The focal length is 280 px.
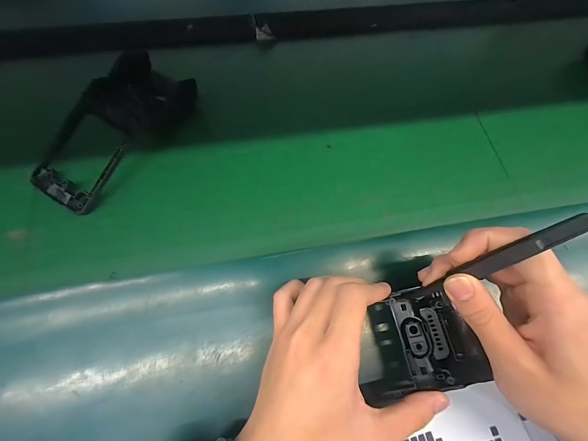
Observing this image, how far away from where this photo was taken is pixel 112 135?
0.910ft

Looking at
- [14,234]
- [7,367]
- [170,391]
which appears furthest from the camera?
[7,367]

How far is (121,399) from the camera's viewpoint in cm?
21.9

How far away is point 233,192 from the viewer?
29.3cm

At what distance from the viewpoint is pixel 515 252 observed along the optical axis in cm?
16.8

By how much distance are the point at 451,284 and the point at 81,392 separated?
28.5 cm

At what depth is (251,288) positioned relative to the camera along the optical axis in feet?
0.815

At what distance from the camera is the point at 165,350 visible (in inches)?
9.06

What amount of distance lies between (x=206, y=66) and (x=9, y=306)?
403 millimetres

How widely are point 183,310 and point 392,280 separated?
190 millimetres

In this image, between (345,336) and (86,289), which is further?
(86,289)

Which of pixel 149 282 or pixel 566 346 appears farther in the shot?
pixel 149 282

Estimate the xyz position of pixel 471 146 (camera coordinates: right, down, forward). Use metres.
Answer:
(0.210, -0.088, 0.328)

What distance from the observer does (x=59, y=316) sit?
22.7 cm

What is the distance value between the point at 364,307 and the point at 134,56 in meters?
0.338

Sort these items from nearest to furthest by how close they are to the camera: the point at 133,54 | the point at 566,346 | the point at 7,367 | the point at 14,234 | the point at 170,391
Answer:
the point at 566,346
the point at 170,391
the point at 14,234
the point at 133,54
the point at 7,367

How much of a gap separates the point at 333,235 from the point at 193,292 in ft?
0.469

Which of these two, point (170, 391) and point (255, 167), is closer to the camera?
point (170, 391)

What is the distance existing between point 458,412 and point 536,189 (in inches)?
9.87

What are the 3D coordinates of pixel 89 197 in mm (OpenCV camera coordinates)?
(-198, -23, 269)

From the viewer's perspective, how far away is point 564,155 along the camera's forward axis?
33.1 centimetres

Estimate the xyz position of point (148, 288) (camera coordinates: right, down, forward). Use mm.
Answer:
(-126, 59, 241)

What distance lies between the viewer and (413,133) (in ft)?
1.085
